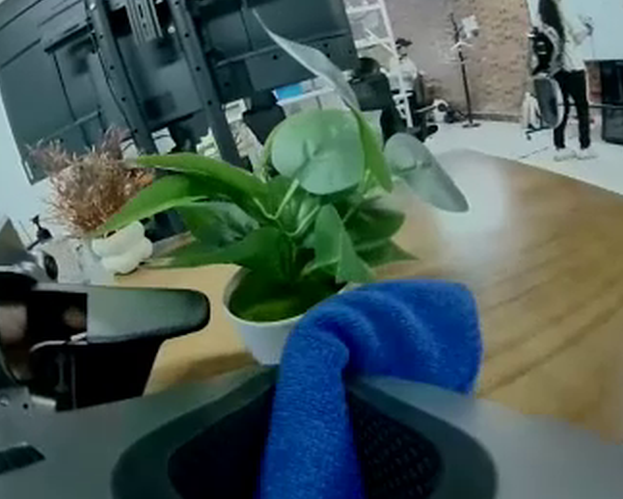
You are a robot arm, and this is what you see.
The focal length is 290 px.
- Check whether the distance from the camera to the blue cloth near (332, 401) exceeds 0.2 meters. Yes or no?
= No
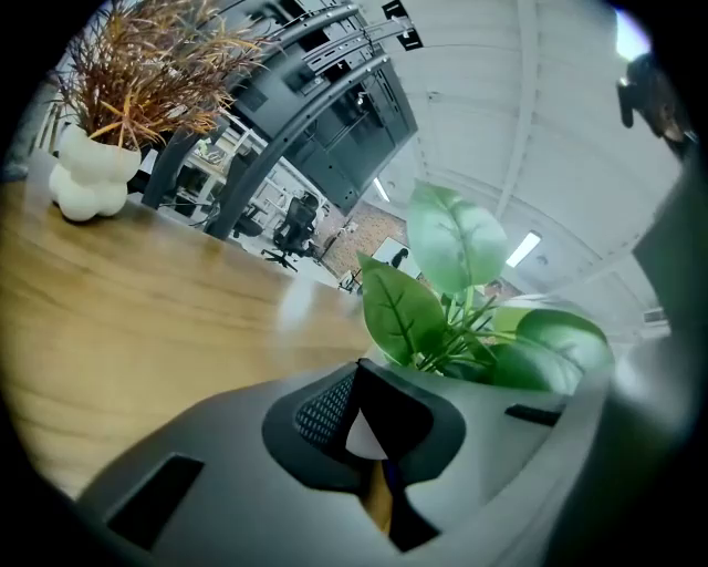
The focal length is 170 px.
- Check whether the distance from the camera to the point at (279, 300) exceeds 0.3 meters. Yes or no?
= No
